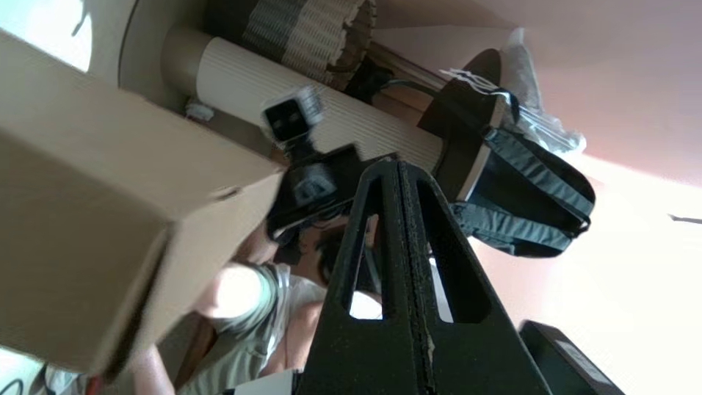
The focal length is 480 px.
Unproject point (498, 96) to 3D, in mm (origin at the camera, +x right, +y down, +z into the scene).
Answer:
(269, -184, 868)

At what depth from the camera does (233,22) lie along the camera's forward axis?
106.6 cm

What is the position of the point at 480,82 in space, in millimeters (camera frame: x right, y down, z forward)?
(228, -203, 838)

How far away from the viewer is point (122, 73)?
0.857 metres

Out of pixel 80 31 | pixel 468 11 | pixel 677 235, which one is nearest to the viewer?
pixel 80 31

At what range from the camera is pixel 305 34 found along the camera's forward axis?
3.434 feet

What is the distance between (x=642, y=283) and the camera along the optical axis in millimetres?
1671

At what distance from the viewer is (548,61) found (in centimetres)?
101.8

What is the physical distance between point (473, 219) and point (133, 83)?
69.3 cm

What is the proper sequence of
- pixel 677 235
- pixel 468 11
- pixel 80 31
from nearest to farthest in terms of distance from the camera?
pixel 80 31 < pixel 468 11 < pixel 677 235

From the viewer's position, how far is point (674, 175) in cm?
132.2

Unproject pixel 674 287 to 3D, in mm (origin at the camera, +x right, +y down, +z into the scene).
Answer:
(1136, 316, 1650)

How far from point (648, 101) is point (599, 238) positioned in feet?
2.640

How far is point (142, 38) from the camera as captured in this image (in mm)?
867

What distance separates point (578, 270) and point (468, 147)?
3.467ft

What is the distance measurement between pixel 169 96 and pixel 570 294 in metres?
1.451

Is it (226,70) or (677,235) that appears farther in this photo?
(677,235)

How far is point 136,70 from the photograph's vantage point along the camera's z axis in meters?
0.899

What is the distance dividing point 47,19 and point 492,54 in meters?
0.782

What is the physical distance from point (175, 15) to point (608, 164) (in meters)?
1.264

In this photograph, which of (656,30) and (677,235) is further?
(677,235)

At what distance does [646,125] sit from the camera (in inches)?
43.92

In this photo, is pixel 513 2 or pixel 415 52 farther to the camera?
pixel 415 52
